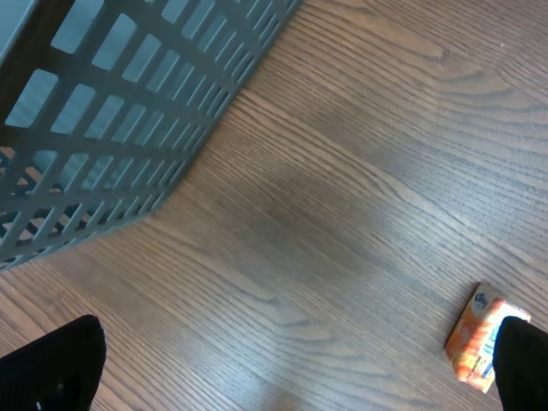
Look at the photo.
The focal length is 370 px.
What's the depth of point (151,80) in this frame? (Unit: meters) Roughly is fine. 0.23 m
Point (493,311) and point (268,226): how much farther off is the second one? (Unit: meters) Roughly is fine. 0.08 m
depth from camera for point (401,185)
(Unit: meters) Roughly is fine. 0.34 m
